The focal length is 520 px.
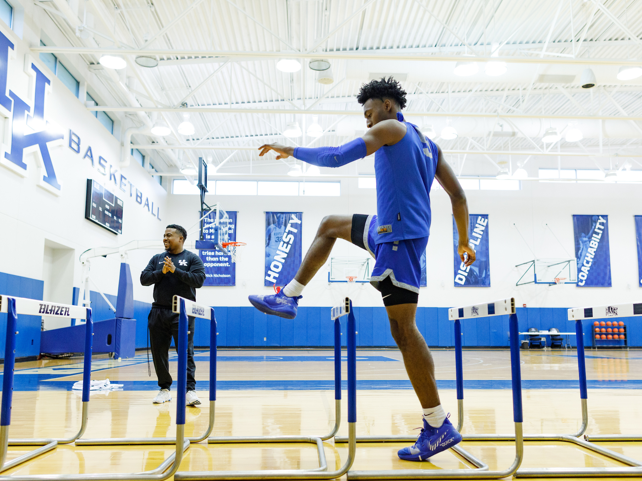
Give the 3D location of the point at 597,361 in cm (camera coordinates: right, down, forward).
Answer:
(564, 248, 1071)

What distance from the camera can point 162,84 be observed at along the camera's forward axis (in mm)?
12199

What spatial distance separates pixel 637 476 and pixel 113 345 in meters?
7.63

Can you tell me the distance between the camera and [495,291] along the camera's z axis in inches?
716

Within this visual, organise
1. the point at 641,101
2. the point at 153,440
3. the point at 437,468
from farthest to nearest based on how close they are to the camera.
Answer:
the point at 641,101 > the point at 153,440 > the point at 437,468

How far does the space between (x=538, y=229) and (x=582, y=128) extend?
460 cm

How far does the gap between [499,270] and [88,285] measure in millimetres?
13846

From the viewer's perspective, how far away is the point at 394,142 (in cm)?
234

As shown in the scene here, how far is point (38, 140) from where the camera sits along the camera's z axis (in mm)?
9171

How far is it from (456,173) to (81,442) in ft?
57.8

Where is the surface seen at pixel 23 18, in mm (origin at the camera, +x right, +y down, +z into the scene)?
(-5031, -3761, 8760)

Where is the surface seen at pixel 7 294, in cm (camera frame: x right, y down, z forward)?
(-541, 93, 893)

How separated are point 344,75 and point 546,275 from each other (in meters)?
10.5

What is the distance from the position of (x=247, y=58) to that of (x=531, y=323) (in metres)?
13.2

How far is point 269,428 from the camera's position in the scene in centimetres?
309

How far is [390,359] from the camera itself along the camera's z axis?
36.3 ft

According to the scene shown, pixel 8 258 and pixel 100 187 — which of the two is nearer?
pixel 8 258

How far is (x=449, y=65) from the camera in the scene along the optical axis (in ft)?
35.6

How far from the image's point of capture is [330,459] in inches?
91.9

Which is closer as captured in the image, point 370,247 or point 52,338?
point 370,247

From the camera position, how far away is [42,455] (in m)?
2.37

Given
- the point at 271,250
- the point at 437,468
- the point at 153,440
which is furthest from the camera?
the point at 271,250

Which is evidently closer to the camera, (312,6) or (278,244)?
(312,6)
